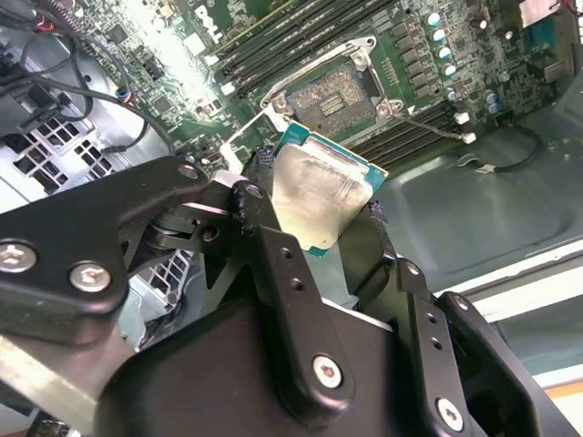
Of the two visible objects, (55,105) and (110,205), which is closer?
(110,205)

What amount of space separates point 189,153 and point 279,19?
5.37 inches

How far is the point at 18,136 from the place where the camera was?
26.4cm

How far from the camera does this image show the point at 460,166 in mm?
305

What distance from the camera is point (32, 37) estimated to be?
0.864 ft

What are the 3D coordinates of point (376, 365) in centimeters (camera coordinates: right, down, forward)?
(1.9, 3.2, 7.8)

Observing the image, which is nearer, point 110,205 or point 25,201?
point 110,205

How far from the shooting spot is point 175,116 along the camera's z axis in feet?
1.007

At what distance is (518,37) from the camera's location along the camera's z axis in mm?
267

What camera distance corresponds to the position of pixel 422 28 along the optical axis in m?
0.264

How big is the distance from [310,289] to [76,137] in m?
0.317

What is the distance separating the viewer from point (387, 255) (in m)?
0.125

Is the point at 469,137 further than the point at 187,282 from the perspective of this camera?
No

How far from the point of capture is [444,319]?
9.6 centimetres

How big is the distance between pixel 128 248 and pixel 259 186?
0.153 ft

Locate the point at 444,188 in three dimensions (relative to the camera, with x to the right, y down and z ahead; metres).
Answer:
(0.129, -0.024, 0.299)

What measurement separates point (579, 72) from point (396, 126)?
0.125 m

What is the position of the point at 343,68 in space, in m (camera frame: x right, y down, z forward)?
(0.042, -0.115, 0.279)

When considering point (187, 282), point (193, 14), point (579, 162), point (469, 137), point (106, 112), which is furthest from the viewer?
point (187, 282)

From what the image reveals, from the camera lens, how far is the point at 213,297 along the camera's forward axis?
10.0cm

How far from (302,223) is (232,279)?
0.216ft

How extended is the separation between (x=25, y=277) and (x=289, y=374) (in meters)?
0.045

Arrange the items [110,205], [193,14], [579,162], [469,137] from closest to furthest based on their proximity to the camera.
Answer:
[110,205]
[579,162]
[193,14]
[469,137]
